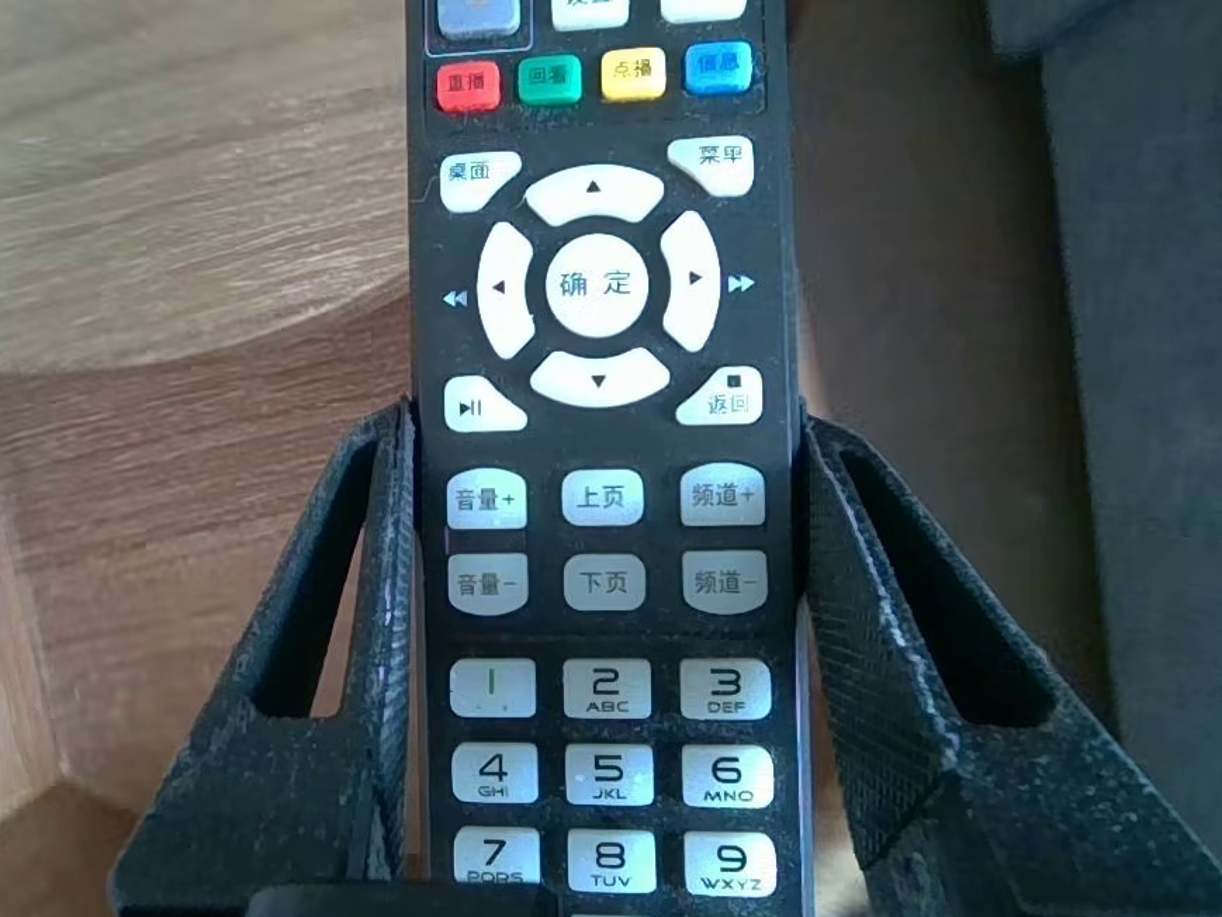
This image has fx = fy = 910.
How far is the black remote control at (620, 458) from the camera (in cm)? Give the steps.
Actual span ~ 4.1 cm
Opposite edges: (421, 463), (792, 455)
Apparent span = sqrt((792 - 421)**2 + (463 - 455)**2) = 371 px
Depth = focal length * actual span / apparent span = 910 * 4.1 / 371 = 10.1 cm
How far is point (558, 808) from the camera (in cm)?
10.1
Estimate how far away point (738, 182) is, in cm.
10.1
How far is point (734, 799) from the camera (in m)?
0.099
